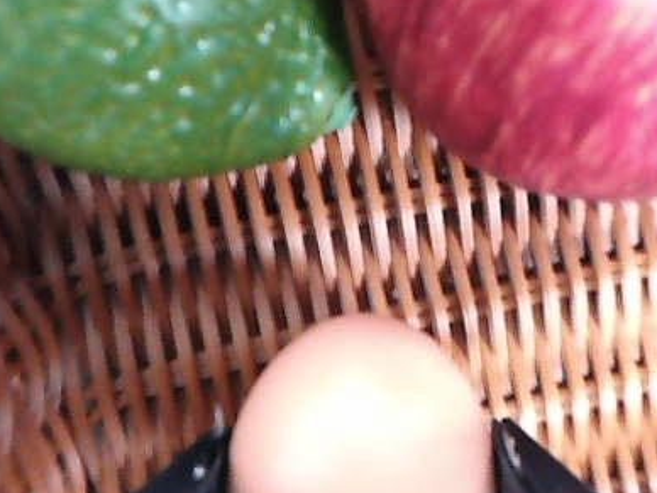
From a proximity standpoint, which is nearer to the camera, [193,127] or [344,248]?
[193,127]

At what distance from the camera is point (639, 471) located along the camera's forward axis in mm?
151

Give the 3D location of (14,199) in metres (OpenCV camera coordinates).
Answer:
(-0.054, -0.008, 0.137)

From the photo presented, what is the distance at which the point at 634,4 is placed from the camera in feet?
0.224

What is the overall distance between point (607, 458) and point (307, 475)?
7.5cm

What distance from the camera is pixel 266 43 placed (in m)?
0.096

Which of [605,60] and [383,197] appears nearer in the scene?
[605,60]

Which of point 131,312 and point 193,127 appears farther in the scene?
point 131,312

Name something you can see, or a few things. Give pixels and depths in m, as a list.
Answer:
- green avocado (60,11): 0.085 m
- red apple (617,11): 0.069 m
- basket (583,297): 0.142 m

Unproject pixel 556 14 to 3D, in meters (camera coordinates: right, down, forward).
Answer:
(0.021, -0.022, 0.071)

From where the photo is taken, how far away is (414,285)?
14.2 centimetres

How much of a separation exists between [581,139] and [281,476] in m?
0.059

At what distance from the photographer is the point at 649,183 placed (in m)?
0.089

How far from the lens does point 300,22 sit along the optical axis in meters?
0.097

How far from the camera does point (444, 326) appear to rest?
0.142 meters

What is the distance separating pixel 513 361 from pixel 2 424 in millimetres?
90

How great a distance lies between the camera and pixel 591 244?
141 millimetres

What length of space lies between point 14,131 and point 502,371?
9.4cm
